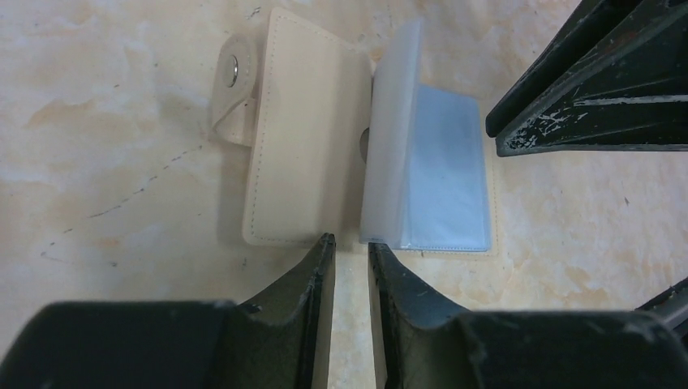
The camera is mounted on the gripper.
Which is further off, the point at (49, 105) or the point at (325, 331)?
The point at (49, 105).
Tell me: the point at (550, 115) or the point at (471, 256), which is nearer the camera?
The point at (550, 115).
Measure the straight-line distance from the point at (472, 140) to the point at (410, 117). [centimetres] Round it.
8 cm.
